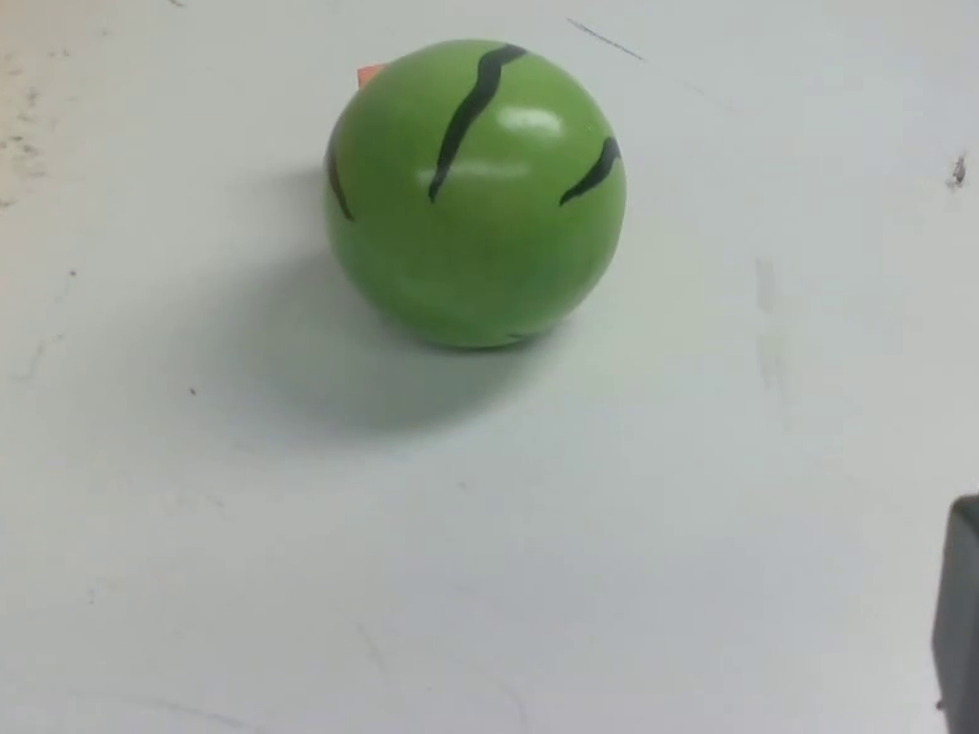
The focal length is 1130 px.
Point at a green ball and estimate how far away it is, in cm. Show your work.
Pixel: (475, 156)
Edge pixels: (475, 40), (475, 347)
Size in pixels = 347 − 40 = 307 px
Physical size ≈ 7.4 cm
Distance = focal length × physical size ÷ size in pixels = 1130 × 7.4 ÷ 307 = 27.2 cm
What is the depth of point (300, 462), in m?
0.271
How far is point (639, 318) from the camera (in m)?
0.310
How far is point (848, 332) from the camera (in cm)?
30.9
